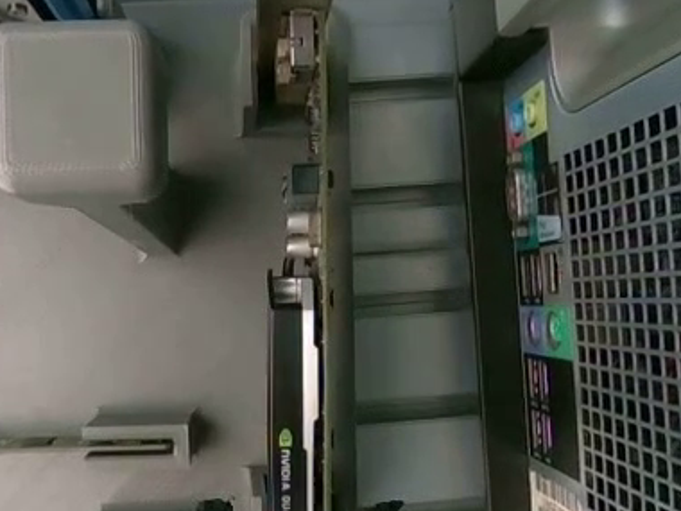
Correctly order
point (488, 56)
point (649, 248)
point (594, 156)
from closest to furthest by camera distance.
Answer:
1. point (649, 248)
2. point (594, 156)
3. point (488, 56)

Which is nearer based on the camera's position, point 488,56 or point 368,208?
point 488,56

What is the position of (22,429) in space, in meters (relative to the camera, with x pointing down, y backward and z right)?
(0.063, -0.241, -0.116)

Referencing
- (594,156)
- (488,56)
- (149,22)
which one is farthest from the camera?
(149,22)

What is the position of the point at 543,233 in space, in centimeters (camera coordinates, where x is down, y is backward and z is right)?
(-0.6, -23.1, 6.3)

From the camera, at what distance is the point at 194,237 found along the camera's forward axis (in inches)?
10.03

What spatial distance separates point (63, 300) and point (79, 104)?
150 mm

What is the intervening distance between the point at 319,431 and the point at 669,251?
9.2 centimetres

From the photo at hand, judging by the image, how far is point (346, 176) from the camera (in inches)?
10.48

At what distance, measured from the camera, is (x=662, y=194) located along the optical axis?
17.0 centimetres

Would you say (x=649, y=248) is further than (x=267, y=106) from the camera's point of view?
No

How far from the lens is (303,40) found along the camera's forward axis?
0.601ft

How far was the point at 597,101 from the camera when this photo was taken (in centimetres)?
19.7

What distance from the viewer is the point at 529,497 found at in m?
0.25

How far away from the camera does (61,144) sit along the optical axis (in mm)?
114

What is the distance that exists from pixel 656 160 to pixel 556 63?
58mm

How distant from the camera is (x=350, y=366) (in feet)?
0.85

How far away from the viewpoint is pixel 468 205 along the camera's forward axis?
0.26 metres

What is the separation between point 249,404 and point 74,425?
65 millimetres

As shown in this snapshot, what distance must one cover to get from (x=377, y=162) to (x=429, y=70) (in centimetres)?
3.9

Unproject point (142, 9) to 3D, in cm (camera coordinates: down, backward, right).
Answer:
(-9.1, -26.1, -7.3)

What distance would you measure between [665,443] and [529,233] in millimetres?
85

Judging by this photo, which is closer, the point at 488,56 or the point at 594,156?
the point at 594,156
